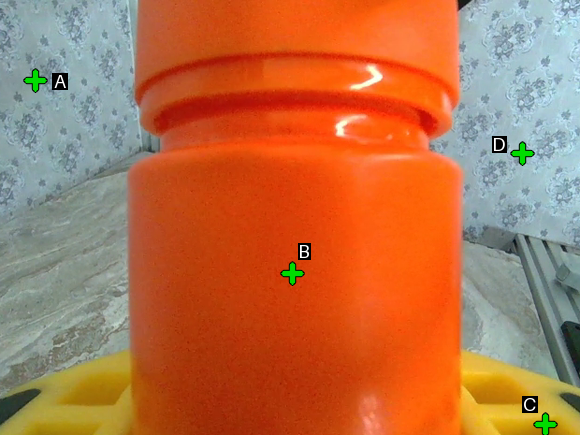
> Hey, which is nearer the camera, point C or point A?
point C
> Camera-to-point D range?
58.0 cm
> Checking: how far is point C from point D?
63.5 cm
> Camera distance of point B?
4.6 cm
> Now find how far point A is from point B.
61.9 cm
